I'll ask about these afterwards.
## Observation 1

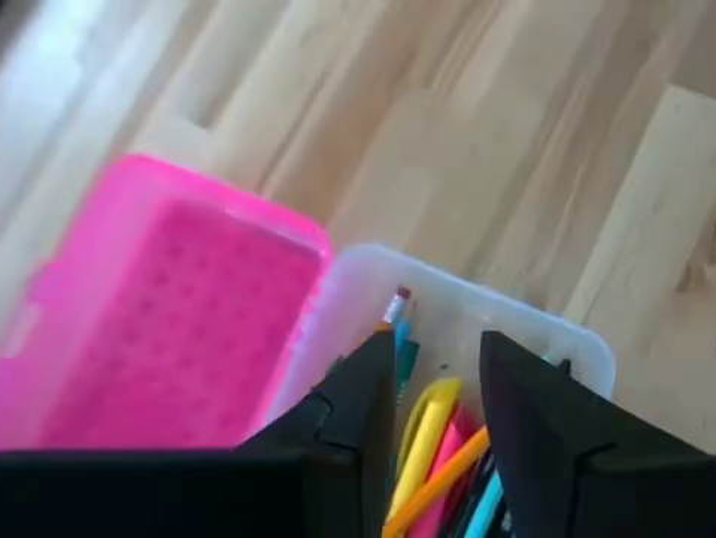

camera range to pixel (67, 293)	294 millimeters
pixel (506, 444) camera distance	84 millimeters
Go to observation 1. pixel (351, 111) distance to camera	284 millimeters
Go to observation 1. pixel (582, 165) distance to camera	251 millimeters
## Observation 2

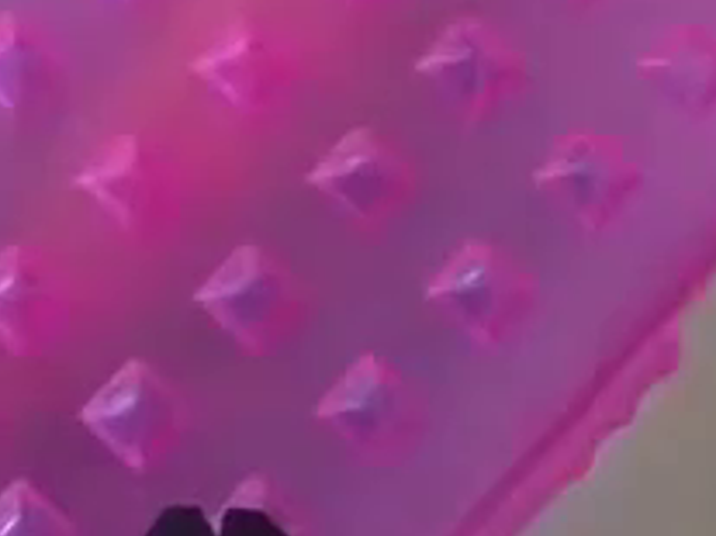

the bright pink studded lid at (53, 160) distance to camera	114 millimeters
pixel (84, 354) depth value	112 millimeters
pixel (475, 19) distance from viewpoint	129 millimeters
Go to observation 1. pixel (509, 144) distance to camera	261 millimeters
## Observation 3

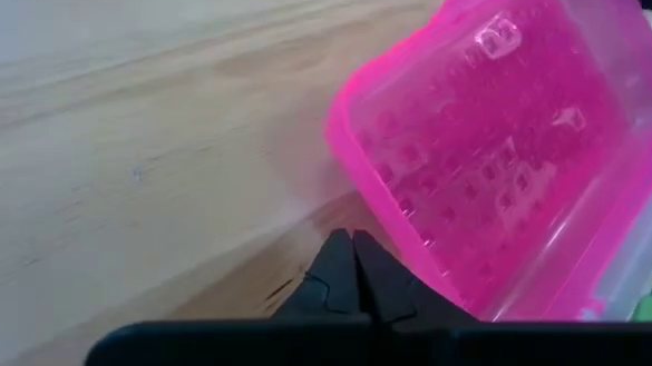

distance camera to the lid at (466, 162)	184 millimeters
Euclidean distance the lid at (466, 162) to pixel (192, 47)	139 millimeters
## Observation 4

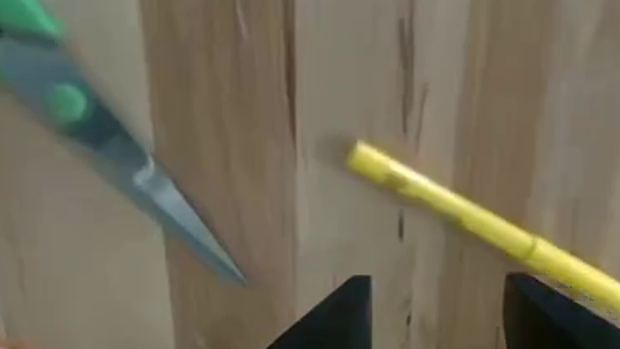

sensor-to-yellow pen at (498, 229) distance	178 millimeters
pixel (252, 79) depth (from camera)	163 millimeters
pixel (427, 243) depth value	184 millimeters
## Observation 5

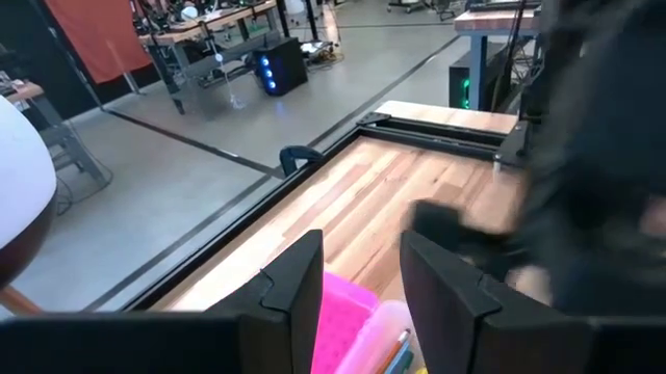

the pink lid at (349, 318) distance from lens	413 millimeters
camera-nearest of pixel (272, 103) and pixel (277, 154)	Pixel (277, 154)
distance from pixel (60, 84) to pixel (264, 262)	4639 millimeters
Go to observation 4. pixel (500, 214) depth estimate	183 millimeters
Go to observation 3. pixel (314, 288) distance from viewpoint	69 millimeters
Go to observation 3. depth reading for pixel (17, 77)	123 millimeters
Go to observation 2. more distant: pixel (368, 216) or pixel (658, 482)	Pixel (658, 482)
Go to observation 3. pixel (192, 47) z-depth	149 millimeters
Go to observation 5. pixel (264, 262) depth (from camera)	526 millimeters
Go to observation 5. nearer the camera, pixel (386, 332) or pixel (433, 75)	Pixel (386, 332)
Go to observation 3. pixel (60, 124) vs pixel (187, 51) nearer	Pixel (60, 124)
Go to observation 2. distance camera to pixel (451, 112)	127 millimeters
